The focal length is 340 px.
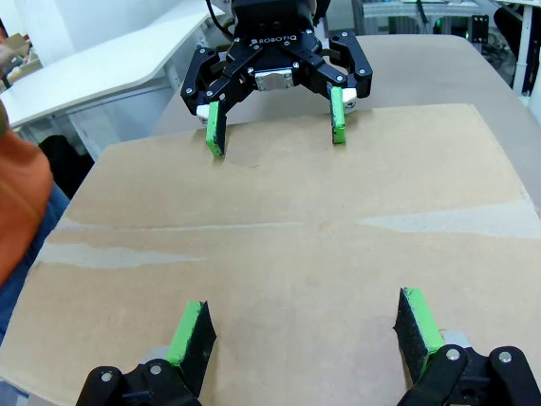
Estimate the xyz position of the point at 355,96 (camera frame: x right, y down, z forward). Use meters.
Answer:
(0.064, -0.081, 0.247)

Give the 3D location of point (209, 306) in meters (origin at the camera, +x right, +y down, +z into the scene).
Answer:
(-0.031, 0.052, 0.167)

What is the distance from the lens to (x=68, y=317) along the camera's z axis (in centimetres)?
17.3

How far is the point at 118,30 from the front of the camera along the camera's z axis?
1.699 meters

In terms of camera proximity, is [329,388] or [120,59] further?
[120,59]

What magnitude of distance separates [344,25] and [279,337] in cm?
287.2

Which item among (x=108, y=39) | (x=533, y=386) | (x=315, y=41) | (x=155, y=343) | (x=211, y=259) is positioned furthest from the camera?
(x=108, y=39)

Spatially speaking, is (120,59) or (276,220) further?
(120,59)

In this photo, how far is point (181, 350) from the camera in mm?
107

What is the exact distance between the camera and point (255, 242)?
19.6 centimetres

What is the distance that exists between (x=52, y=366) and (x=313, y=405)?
0.143 metres

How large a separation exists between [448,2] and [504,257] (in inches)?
61.72

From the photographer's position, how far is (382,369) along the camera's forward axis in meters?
0.125

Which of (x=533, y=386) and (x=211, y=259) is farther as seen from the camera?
(x=211, y=259)

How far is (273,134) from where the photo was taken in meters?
0.273

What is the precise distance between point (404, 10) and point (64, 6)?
5.268 ft

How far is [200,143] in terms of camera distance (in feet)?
0.937

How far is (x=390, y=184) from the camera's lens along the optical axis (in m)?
0.208

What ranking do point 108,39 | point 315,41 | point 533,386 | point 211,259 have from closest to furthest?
point 533,386
point 211,259
point 315,41
point 108,39

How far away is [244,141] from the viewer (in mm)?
273

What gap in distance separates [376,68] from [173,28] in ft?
2.632

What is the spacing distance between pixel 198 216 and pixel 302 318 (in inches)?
4.07

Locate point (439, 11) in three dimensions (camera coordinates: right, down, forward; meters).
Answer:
(0.743, -0.840, 1.223)
